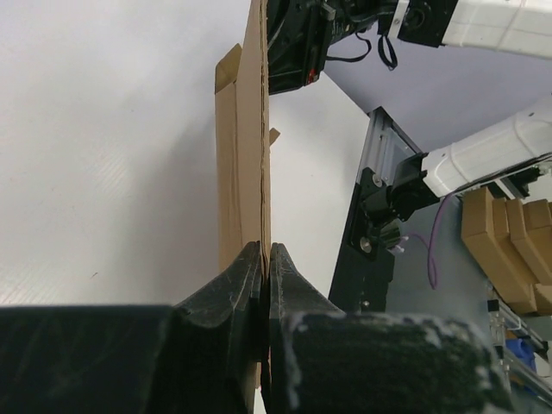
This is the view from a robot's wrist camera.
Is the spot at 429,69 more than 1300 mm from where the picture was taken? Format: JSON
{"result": false}

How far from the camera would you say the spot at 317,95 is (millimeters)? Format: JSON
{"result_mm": 689}

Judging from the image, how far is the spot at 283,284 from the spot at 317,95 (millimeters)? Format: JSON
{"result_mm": 653}

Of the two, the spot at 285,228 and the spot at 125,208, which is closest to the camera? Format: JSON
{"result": "spot at 125,208"}

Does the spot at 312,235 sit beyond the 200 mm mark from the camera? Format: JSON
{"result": true}

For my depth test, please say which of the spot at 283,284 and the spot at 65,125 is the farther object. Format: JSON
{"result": "spot at 65,125"}

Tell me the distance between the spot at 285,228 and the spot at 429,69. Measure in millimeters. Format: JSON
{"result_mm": 483}

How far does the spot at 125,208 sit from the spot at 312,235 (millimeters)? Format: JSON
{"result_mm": 287}

